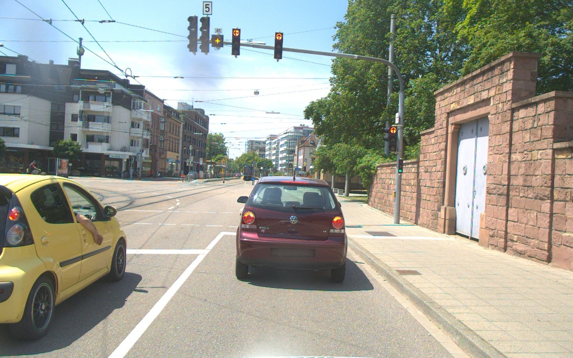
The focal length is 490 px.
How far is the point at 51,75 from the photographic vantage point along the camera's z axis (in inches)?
2831

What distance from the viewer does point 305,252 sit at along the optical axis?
6.73 m

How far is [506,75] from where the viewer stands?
10.2 metres

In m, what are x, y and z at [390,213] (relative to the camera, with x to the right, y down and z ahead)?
(4.32, 1.38, 20.24)

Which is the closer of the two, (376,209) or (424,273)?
(424,273)

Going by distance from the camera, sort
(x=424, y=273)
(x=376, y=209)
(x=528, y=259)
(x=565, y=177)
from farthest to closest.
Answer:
(x=376, y=209), (x=528, y=259), (x=565, y=177), (x=424, y=273)

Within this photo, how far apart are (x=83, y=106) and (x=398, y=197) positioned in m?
63.7

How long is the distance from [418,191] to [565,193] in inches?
330

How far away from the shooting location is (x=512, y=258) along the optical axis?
8.98 metres

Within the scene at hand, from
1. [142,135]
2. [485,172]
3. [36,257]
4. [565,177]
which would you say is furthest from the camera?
[142,135]

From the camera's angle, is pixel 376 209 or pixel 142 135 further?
pixel 142 135

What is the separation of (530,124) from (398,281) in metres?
4.38

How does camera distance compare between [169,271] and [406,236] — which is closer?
[169,271]

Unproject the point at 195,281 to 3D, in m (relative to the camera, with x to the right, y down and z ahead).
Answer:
(-1.26, 1.36, 6.81)

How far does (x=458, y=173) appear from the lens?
528 inches

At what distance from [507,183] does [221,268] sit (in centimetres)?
607

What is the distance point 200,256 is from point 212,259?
0.36 m

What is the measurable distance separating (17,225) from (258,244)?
3.10 meters

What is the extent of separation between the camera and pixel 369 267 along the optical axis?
8511 mm

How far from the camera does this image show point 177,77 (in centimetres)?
2251

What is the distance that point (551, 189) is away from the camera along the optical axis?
329 inches

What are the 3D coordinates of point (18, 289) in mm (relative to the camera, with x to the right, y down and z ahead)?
(-2240, 882, 4117)

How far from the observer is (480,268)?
7.73 meters
